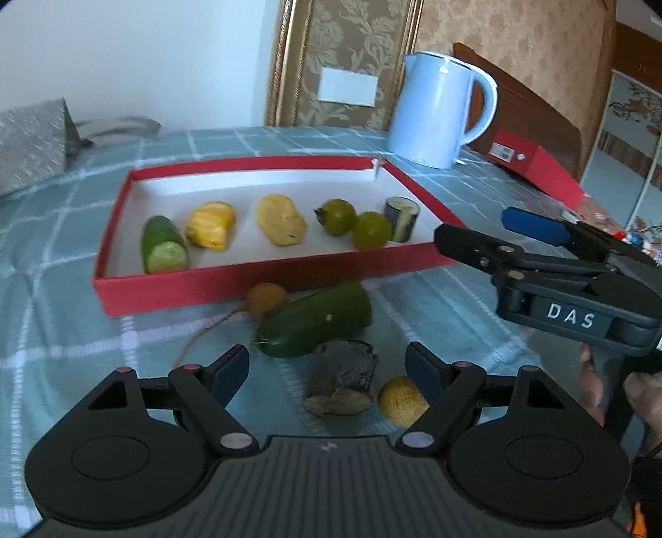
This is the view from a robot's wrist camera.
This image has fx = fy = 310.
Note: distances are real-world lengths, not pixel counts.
Work out how far point (560, 343) is from point (224, 116). -> 31.8 in
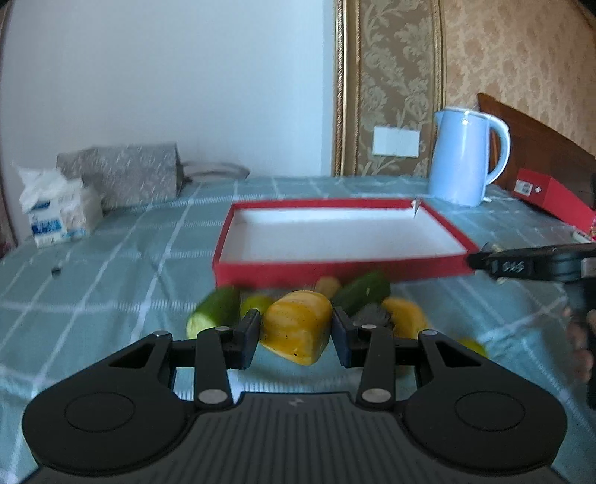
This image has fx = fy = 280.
Work out how far point (234, 206) is from point (191, 272). -> 6.1 in
